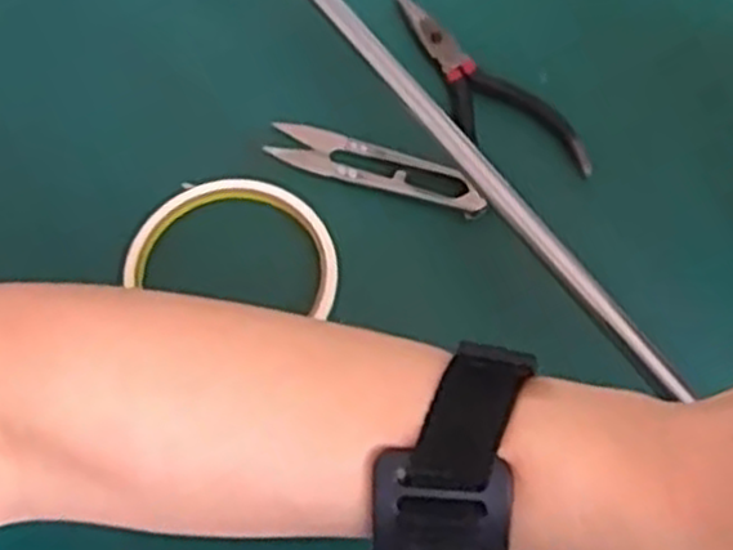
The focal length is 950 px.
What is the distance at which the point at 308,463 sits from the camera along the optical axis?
0.842 ft

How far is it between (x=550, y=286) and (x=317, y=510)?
17.8cm

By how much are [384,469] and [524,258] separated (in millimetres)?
178

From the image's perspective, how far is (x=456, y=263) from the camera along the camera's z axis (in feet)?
1.368

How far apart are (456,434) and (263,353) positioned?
0.058 metres

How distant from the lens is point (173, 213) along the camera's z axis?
1.361 ft

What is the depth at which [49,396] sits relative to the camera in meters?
0.260

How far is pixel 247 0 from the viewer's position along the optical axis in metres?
0.507

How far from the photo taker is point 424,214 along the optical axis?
0.420 metres

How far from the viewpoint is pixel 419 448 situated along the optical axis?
0.826ft

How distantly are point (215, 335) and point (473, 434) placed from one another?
0.256 ft

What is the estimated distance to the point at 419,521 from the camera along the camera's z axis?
25.0cm

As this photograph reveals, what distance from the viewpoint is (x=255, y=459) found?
259mm

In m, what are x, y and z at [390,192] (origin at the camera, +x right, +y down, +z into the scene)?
(0.011, -0.038, 0.420)

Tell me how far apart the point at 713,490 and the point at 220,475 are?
12.6cm

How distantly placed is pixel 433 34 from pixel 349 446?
0.255 meters

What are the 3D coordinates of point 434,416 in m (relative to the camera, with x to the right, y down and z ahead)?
(0.018, 0.036, 0.253)

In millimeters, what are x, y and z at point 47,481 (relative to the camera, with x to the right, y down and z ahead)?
(-91, 57, 276)
